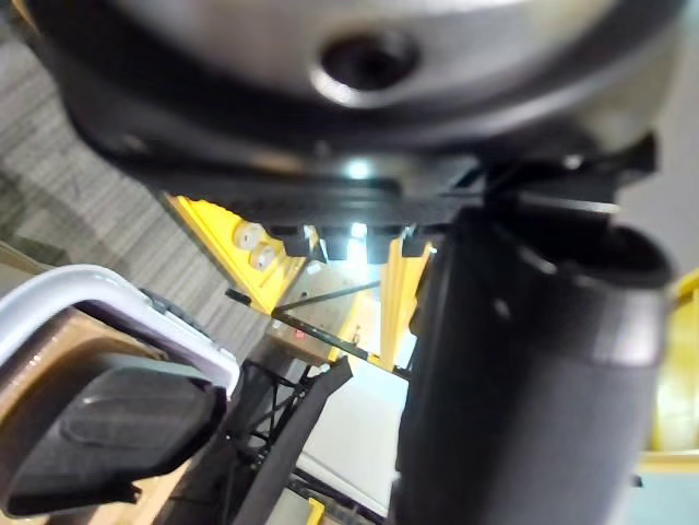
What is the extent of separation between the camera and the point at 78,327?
0.974 feet

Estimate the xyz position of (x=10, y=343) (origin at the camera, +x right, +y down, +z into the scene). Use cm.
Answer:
(-27.7, 5.0, 25.0)

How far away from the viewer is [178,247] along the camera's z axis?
3.771 feet

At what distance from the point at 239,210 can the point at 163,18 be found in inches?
1.47

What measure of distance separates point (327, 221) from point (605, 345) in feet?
0.209

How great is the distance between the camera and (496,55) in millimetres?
40

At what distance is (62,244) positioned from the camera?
78.6cm

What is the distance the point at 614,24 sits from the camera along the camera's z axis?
0.036m

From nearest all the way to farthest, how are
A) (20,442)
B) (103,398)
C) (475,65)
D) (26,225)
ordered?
(475,65)
(20,442)
(103,398)
(26,225)

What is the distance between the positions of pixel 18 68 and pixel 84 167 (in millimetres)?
228

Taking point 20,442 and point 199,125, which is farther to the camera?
point 20,442

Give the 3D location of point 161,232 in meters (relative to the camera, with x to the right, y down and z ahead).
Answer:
(-0.655, -0.153, 1.053)

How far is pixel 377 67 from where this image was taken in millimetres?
42

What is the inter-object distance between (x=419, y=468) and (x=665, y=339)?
45 mm

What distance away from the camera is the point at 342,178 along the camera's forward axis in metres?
0.053

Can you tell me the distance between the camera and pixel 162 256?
43.18 inches

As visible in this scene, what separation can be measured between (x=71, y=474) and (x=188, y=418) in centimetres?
15.9

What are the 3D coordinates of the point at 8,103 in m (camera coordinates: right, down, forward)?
(-0.668, -0.331, 0.587)

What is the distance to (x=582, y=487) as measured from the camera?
0.046m

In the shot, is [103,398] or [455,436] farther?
[103,398]

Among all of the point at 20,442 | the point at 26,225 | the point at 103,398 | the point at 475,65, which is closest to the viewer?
the point at 475,65

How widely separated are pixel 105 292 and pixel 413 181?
382 millimetres

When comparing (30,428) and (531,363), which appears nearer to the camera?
(531,363)
